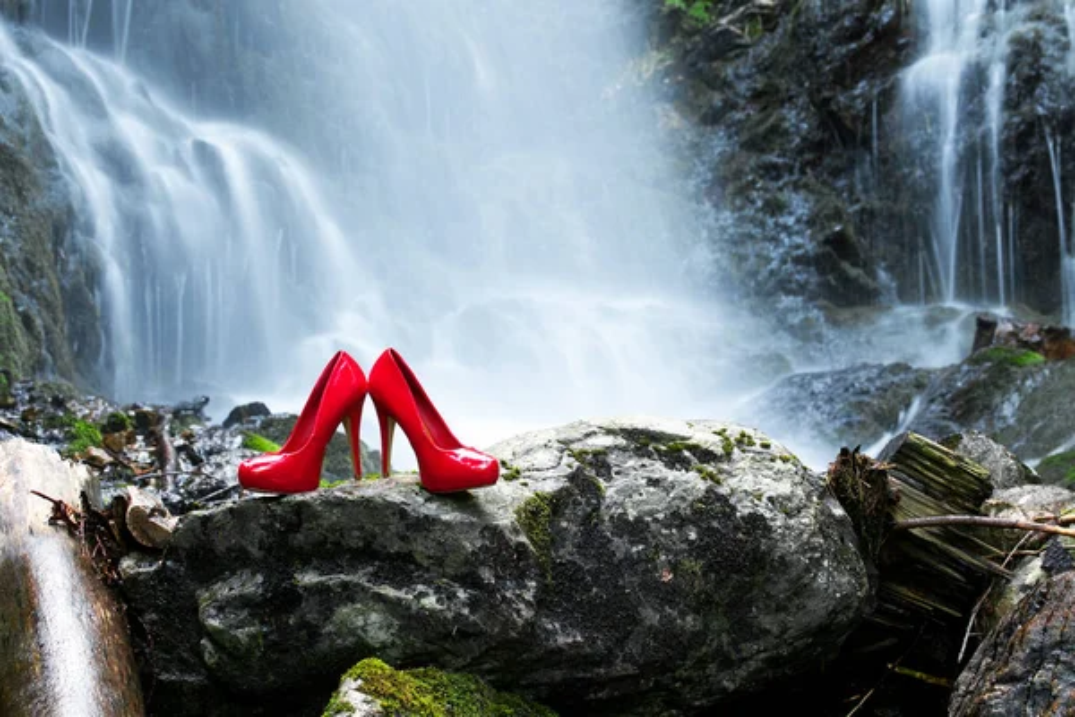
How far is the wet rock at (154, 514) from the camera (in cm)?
290.6
